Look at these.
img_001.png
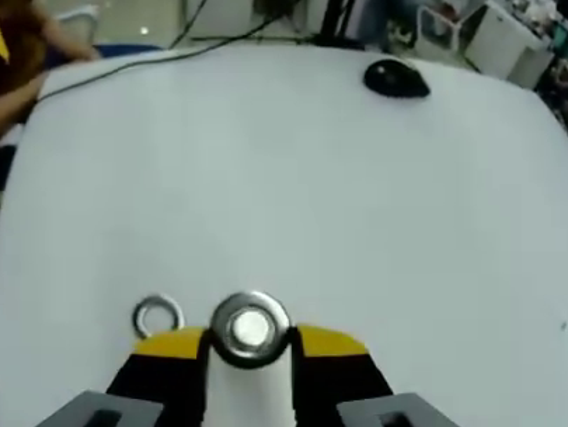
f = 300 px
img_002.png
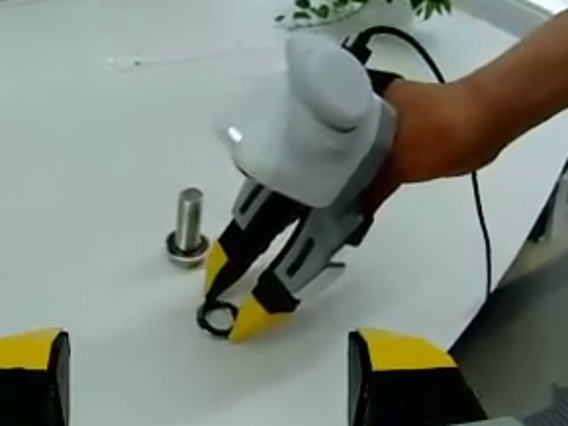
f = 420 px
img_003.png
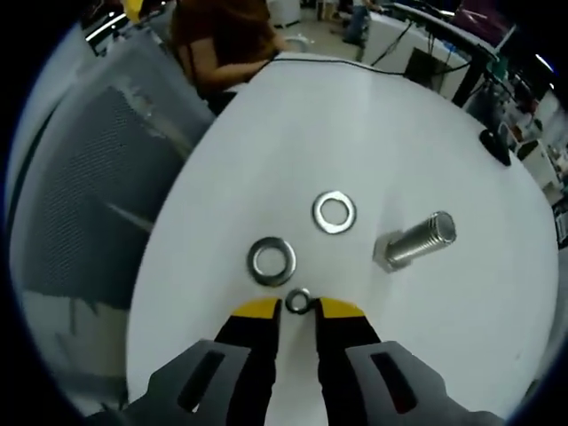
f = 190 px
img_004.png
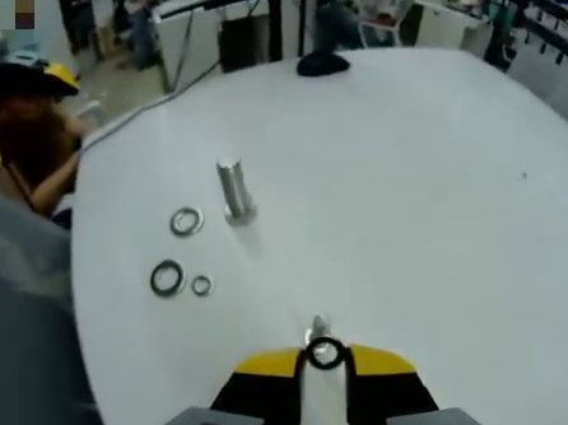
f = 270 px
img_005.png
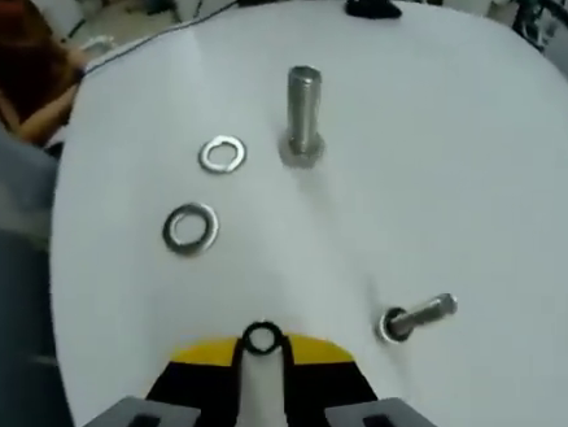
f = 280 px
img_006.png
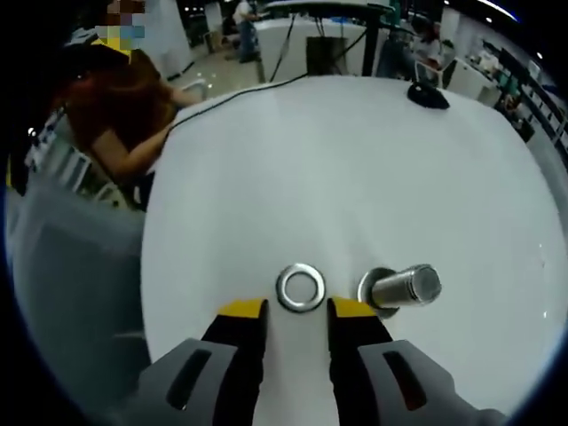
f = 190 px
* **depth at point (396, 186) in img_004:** 10.8 inches
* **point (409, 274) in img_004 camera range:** 8.3 inches
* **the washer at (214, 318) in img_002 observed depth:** 12.1 inches
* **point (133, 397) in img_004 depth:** 6.1 inches
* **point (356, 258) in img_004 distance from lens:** 8.8 inches
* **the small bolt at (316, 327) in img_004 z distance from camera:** 7.1 inches
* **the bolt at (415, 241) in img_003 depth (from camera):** 3.5 inches
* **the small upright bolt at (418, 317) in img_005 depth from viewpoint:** 4.1 inches
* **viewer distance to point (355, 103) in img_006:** 9.0 inches
